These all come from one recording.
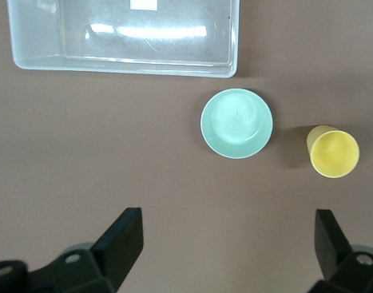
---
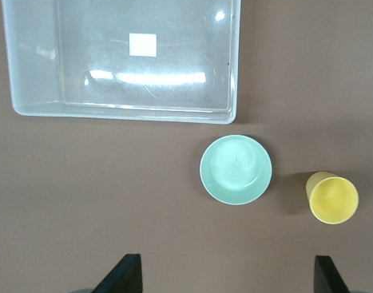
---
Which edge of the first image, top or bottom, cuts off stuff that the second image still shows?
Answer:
Top.
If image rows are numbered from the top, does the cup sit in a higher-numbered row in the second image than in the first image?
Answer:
Yes.
